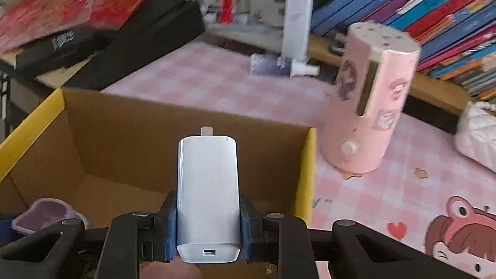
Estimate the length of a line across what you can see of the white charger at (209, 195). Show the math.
True size: about 2.4 cm
Endpoints: (177, 195), (239, 195)
Size in pixels = 239 - 177 = 62 px
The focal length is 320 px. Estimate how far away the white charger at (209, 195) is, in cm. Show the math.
Distance = focal length * true size / size in pixels = 320 * 2.4 / 62 = 12.4 cm
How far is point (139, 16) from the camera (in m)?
0.62
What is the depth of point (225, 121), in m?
0.26
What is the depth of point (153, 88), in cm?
51.1
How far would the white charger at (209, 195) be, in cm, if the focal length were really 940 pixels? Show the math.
Distance = focal length * true size / size in pixels = 940 * 2.4 / 62 = 36.4 cm
